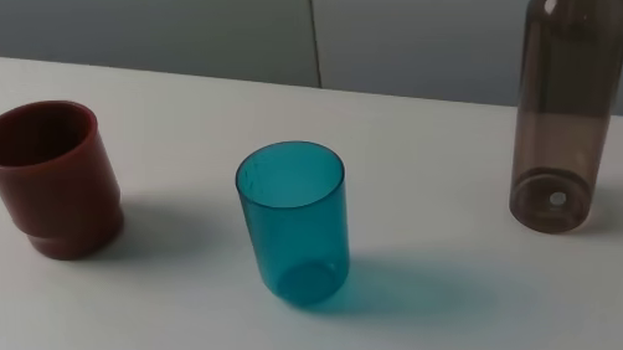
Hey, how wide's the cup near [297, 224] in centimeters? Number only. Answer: 6.6
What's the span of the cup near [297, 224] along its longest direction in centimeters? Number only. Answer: 11.3
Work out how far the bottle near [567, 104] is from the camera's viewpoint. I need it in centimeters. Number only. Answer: 50.7
